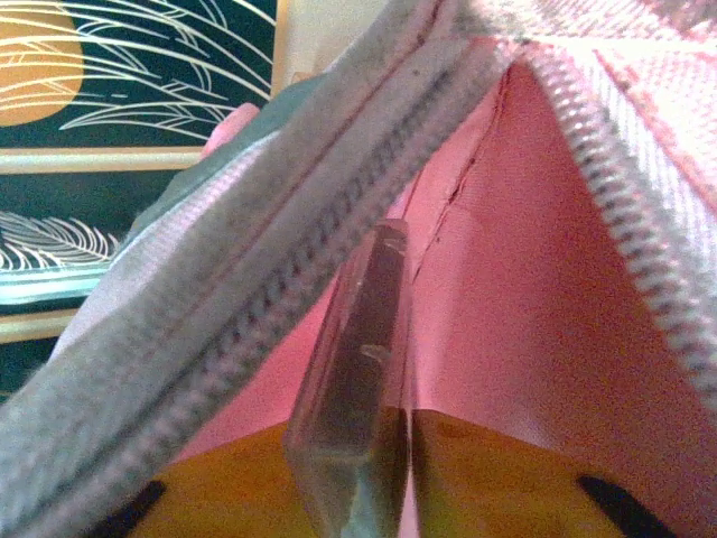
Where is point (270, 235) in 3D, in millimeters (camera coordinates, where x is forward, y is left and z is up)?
(64, 13, 5)

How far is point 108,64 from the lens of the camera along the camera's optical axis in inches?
18.46

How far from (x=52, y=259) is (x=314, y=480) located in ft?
2.662

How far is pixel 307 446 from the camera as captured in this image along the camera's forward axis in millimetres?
68

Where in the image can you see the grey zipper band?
(281, 269)

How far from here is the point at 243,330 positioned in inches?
2.44

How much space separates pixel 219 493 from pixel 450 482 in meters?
0.033

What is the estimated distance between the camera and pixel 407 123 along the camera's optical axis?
0.220ft

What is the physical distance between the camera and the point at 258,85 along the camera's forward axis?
20.95 inches

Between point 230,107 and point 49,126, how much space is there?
209mm

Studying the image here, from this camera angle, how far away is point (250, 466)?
0.070m

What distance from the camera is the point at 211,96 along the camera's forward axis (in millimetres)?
530

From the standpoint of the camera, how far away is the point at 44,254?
69.9 cm

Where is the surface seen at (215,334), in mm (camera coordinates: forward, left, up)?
(62, 20, -8)

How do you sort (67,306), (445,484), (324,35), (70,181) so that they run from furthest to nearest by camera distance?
1. (67,306)
2. (70,181)
3. (324,35)
4. (445,484)

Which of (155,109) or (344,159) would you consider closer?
(344,159)

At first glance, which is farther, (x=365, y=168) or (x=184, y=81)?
(x=184, y=81)

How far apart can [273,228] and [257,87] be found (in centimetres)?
52.9
